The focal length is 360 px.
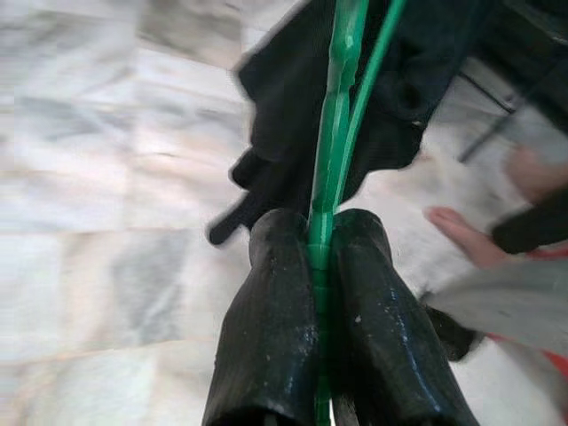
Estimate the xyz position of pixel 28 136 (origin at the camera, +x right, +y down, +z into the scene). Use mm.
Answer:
(-604, -186, 829)

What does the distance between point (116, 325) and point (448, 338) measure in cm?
60.0

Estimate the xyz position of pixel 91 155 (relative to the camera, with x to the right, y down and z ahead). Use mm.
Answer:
(-463, -142, 845)

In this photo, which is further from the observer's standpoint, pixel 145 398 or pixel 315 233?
pixel 145 398

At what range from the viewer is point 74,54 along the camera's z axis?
37.14 inches

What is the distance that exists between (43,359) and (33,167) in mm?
428

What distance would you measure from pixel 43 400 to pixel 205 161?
58.7 centimetres

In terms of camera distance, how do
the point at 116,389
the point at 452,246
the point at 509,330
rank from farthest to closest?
1. the point at 452,246
2. the point at 116,389
3. the point at 509,330

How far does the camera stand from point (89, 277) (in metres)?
0.734

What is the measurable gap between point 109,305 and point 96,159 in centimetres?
35.3

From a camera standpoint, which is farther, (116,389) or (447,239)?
(447,239)

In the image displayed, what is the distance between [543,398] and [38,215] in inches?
50.00

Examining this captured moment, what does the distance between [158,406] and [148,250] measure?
31.2cm

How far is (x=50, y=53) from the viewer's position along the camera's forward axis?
926mm

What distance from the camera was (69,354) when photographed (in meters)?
0.662

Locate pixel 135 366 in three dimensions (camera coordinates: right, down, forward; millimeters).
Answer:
(-289, 289, 681)

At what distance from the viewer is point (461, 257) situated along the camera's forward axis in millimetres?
980

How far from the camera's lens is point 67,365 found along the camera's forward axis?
65.3 cm

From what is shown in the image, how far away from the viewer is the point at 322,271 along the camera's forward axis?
7.9cm

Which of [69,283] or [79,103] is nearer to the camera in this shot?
[69,283]

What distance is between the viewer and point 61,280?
0.720 m

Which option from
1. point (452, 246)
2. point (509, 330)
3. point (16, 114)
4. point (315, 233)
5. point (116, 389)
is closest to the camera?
point (315, 233)

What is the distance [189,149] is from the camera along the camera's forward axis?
90.8 centimetres
